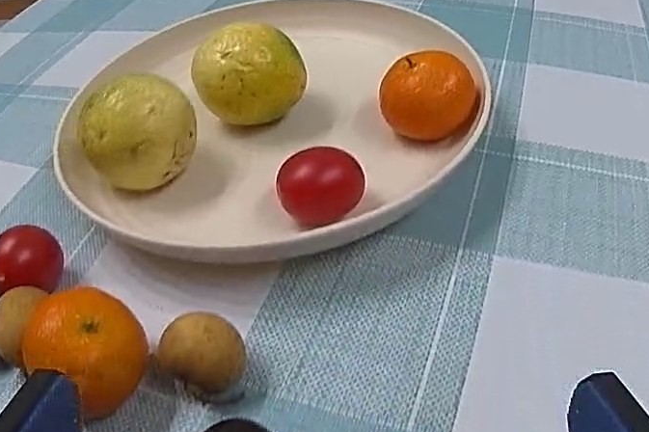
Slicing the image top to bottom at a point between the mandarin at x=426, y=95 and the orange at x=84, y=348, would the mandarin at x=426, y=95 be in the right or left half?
right
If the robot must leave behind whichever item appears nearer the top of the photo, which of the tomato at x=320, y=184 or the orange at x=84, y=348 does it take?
the orange
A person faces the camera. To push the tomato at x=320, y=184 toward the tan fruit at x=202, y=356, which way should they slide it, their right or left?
right
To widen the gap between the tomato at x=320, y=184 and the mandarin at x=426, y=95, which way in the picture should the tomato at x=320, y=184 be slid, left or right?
left
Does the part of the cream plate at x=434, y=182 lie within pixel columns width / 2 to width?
yes
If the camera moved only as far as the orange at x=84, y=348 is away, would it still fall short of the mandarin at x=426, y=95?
yes
